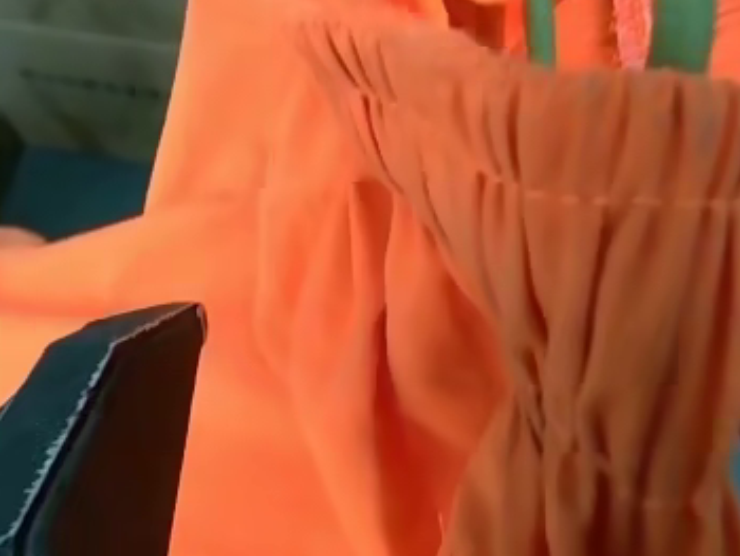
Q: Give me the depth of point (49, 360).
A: 8cm
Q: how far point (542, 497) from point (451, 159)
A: 3cm
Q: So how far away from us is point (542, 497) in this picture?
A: 7cm
